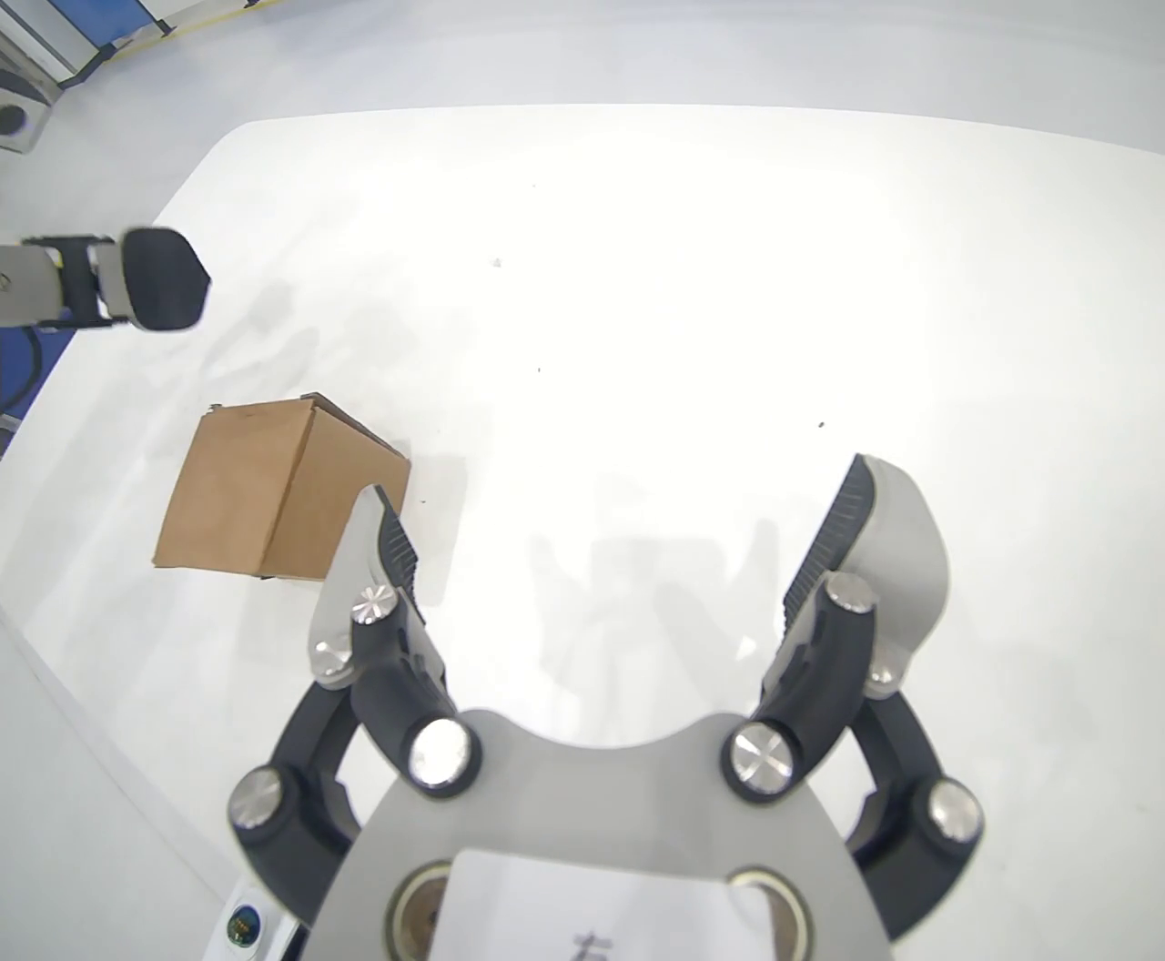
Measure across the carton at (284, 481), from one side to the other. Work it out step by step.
Actual span ≈ 8.2 cm
Edges: (275, 576), (293, 399)
Span in pixels = √((293 − 275)² + (576 − 399)²) = 178 px
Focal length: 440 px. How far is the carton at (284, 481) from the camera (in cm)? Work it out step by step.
Distance = focal length × actual span ÷ span in pixels = 440 × 8.2 ÷ 178 = 20.3 cm
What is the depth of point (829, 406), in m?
0.241
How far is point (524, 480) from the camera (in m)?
0.262
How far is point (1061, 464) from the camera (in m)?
0.205
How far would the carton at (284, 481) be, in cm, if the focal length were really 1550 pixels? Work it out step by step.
Distance = focal length × actual span ÷ span in pixels = 1550 × 8.2 ÷ 178 = 71.4 cm
